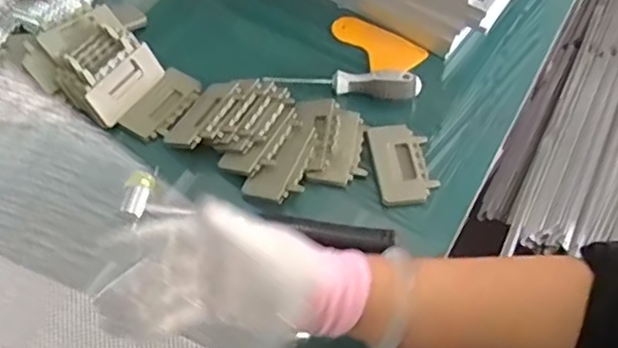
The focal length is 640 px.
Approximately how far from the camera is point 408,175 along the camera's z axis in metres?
0.600

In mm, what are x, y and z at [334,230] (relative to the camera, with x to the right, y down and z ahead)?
(22, 49, 556)

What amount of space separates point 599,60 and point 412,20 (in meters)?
0.358

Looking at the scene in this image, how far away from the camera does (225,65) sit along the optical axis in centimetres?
96.9

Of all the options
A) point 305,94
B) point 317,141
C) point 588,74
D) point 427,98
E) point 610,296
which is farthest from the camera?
point 588,74

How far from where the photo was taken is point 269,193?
57.3 centimetres

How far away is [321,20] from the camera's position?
2.523 ft

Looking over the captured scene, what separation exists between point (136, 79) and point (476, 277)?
1.239ft

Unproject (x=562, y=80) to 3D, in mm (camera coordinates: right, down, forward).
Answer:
(362, -134, 919)

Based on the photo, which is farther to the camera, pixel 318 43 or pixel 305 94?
pixel 318 43

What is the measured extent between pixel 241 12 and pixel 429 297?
1.825 ft

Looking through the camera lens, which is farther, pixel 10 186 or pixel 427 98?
pixel 427 98

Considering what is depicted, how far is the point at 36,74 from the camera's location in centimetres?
61.1

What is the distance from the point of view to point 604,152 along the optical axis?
92.5 cm

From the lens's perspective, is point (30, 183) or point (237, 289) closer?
point (30, 183)

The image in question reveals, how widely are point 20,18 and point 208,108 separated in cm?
24.3

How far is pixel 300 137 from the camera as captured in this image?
60.9cm

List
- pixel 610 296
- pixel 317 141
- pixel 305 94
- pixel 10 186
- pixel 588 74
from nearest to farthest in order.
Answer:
pixel 10 186
pixel 610 296
pixel 317 141
pixel 305 94
pixel 588 74

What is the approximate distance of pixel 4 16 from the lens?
0.674 metres

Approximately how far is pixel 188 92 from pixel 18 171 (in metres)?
0.352

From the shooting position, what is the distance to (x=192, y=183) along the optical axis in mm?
625

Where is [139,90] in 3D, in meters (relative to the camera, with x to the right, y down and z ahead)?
(-0.167, -0.082, 0.631)

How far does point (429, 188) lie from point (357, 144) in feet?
0.264
